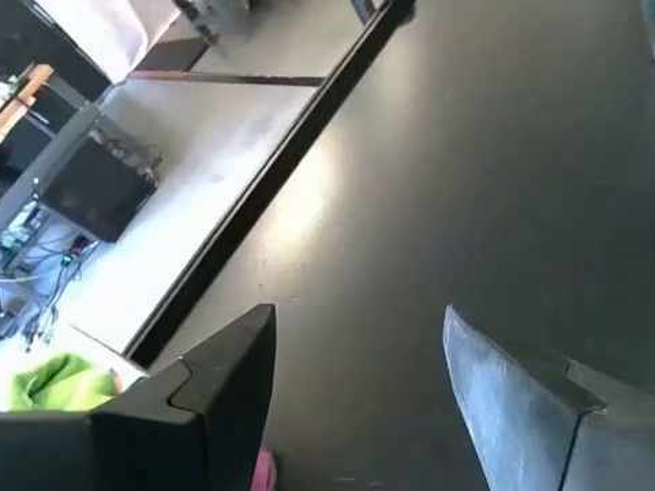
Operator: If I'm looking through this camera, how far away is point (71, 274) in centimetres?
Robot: approximately 282 centimetres
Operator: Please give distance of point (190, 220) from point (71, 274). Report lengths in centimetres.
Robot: approximately 102 centimetres
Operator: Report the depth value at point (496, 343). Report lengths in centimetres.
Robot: approximately 8 centimetres
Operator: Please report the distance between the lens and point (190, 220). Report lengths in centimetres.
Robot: approximately 244 centimetres
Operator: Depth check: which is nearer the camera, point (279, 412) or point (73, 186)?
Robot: point (279, 412)
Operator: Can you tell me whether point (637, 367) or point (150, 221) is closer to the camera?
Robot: point (637, 367)
